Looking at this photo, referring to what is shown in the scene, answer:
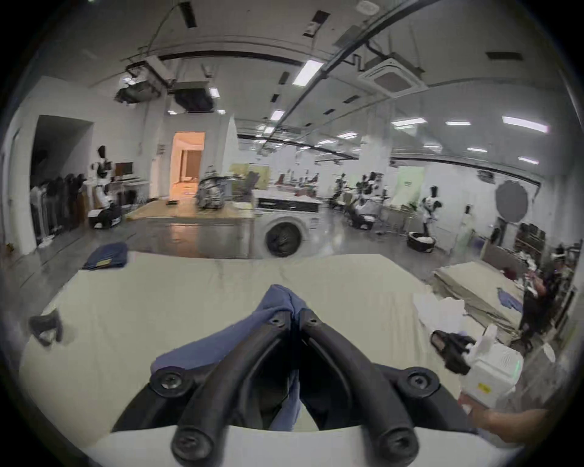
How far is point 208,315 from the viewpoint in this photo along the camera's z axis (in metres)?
0.500

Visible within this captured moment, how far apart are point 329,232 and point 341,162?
5113 mm

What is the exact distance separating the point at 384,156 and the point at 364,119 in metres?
1.799

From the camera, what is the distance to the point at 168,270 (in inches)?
26.32

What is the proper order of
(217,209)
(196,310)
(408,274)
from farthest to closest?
(217,209) → (408,274) → (196,310)

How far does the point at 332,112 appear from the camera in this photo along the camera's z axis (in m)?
7.124

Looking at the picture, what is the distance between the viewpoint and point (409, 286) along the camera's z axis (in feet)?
2.689

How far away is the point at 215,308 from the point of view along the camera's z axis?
0.538 metres

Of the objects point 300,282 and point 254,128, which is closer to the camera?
point 300,282

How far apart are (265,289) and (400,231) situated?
546.8 cm

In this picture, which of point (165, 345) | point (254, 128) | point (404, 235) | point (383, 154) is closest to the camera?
point (165, 345)

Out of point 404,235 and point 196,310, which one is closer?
point 196,310

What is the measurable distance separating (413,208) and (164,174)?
7437 mm

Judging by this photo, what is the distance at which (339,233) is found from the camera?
3779 mm

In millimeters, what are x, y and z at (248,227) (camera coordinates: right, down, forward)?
(-366, -51, 1427)

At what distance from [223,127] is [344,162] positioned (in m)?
5.409

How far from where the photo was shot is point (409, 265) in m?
2.511

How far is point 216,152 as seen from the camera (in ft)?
16.753

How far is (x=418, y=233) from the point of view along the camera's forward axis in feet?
11.368

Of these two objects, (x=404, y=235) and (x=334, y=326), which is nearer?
(x=334, y=326)

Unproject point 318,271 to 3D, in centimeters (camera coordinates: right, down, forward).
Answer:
(14.1, 20.1, 89.4)

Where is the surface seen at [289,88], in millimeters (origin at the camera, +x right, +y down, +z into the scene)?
(-117, -5977, 5475)

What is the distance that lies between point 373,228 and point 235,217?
4410 mm
